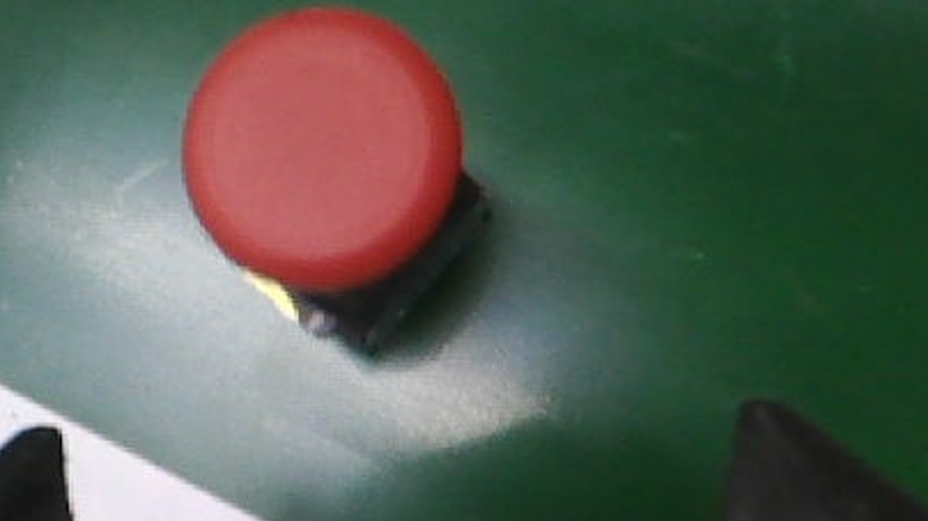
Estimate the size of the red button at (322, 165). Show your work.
Physical span ≈ 3.8 cm
Edges: (322, 8), (322, 290)
Apparent span = 290 − 8 = 282 px
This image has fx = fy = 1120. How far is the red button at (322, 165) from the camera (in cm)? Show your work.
Depth = focal length × physical span ÷ apparent span = 1120 × 3.8 ÷ 282 = 15.1 cm
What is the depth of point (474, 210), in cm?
20.1
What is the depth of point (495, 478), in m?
0.21
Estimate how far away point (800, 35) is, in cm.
22.1
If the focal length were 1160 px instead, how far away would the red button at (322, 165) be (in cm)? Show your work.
Depth = focal length × physical span ÷ apparent span = 1160 × 3.8 ÷ 282 = 15.6 cm
